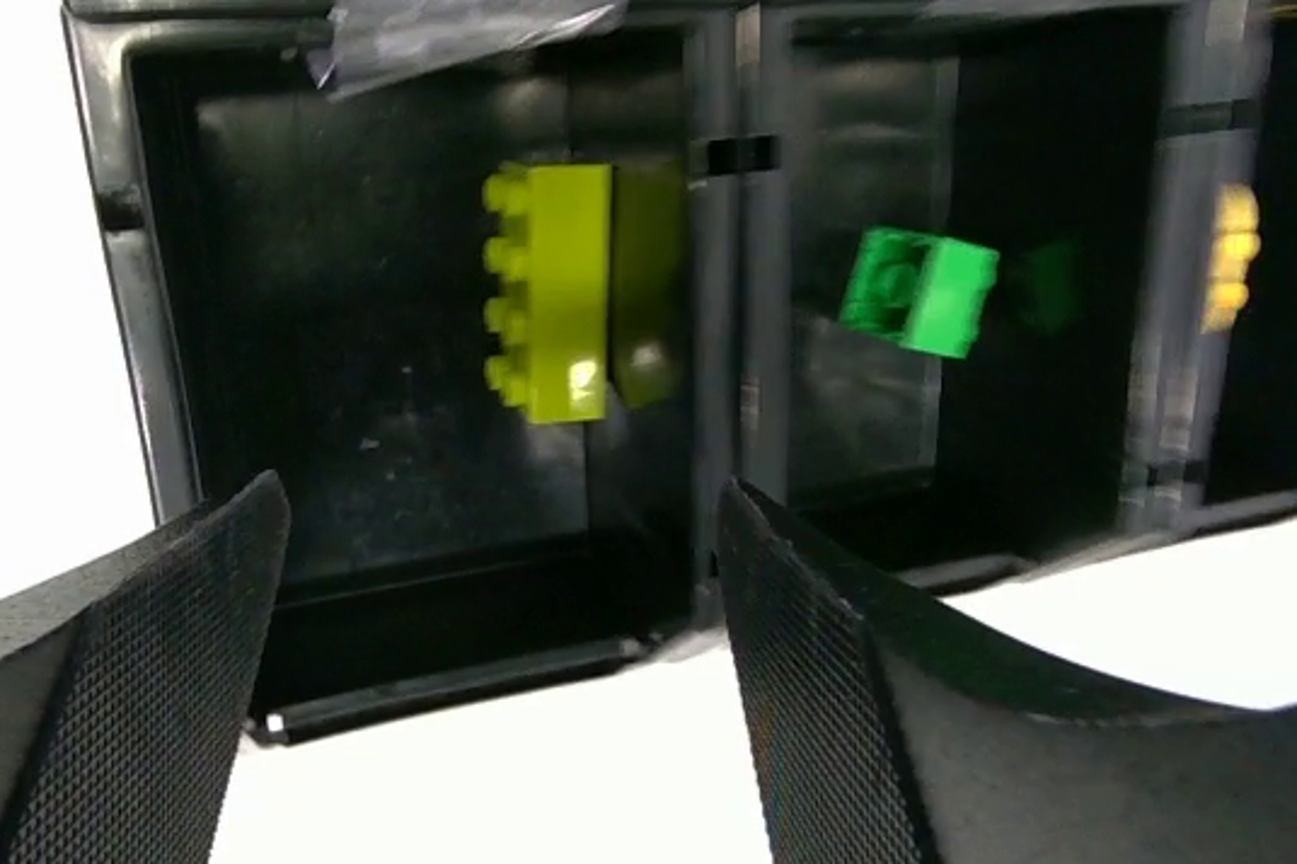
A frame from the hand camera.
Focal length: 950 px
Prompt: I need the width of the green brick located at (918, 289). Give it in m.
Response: 0.04 m

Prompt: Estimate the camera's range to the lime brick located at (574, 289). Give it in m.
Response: 0.22 m

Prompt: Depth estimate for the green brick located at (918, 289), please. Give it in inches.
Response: 10 in

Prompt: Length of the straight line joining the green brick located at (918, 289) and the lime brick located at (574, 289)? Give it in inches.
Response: 4 in

